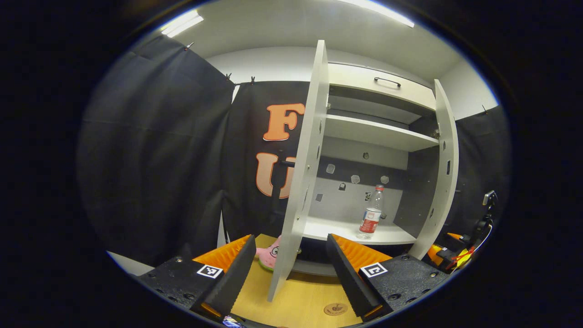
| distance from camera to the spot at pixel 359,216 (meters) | 0.67 |
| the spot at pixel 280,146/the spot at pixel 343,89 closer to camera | spot at pixel 343,89 |
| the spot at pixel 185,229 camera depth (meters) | 0.59 |
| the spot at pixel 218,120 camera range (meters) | 0.87 |
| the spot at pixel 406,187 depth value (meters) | 0.57 |
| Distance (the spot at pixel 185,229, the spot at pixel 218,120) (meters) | 0.83 |
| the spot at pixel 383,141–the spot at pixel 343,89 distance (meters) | 0.33 |
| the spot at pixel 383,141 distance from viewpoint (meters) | 0.58 |
